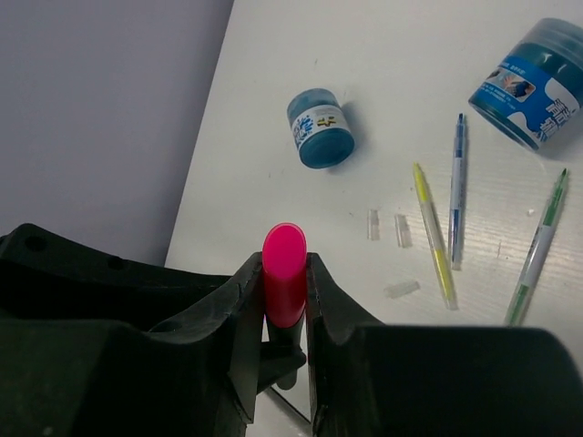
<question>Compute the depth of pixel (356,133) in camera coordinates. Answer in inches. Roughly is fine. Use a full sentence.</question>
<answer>Pixel (356,133) sits 17 inches from the camera.</answer>
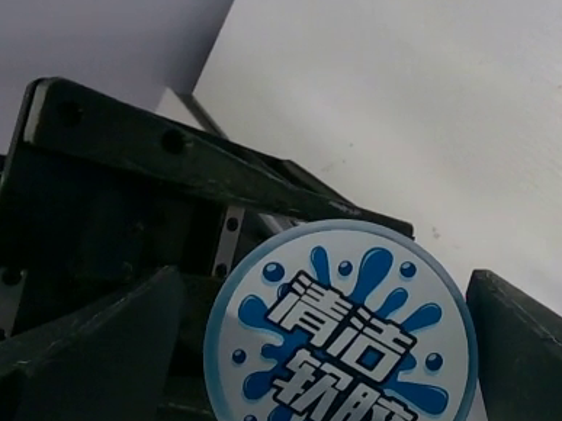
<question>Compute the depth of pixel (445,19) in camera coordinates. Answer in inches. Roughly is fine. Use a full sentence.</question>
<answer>Pixel (445,19) sits 17 inches from the camera.</answer>
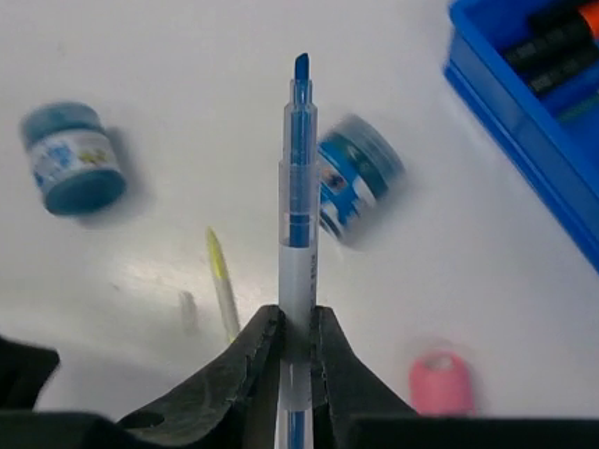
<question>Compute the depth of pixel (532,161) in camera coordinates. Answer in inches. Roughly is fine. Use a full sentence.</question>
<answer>Pixel (532,161) sits 16 inches from the camera.</answer>
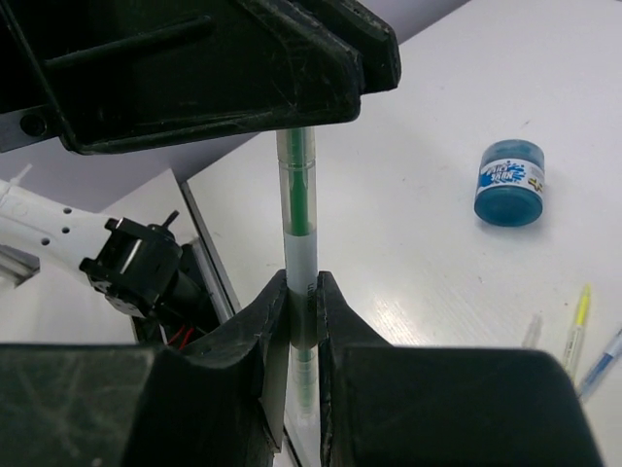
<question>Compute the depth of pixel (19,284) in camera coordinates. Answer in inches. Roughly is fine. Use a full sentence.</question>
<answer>Pixel (19,284) sits 25 inches from the camera.</answer>
